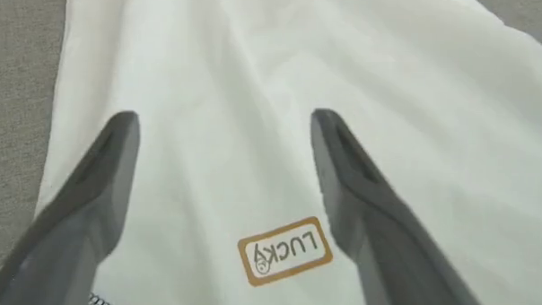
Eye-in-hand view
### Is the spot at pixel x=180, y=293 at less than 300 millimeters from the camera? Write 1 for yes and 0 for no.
1

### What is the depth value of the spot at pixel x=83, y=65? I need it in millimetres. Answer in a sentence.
That's 217 millimeters.

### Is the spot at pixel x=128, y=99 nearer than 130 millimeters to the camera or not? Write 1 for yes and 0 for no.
0

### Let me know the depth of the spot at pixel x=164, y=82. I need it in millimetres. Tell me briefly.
Roughly 222 millimeters.

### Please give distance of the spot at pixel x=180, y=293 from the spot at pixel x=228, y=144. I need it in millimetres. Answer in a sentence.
I'd say 70 millimeters.

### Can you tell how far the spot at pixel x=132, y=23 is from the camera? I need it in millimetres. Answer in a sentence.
It's 230 millimeters away.

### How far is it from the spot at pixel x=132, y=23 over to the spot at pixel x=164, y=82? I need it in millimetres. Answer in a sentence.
The distance is about 42 millimeters.

